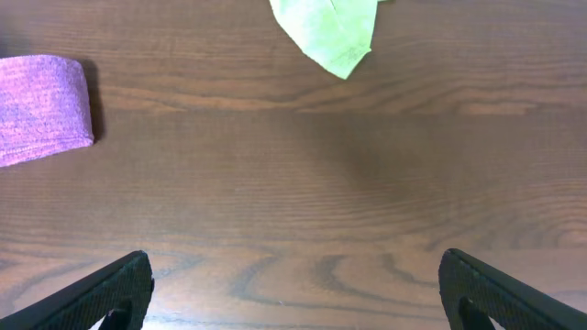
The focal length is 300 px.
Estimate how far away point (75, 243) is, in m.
0.322
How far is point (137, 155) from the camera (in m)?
0.355
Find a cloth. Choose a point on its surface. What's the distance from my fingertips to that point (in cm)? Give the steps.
Where the fingertips would meet: at (290, 273), depth ≈ 9.5 cm
Cloth: at (46, 120), depth ≈ 31.9 cm
Forward = object depth − fingertip depth = 31.9 − 9.5 = 22.4 cm
Right of the fingertips ≈ -26.5 cm
Down from the fingertips ≈ -8.2 cm
Straight-line distance = √(forward² + right² + down²) = √(22.4² + (-26.5)² + (-8.2)²) = 35.7 cm
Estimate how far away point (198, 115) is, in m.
0.376
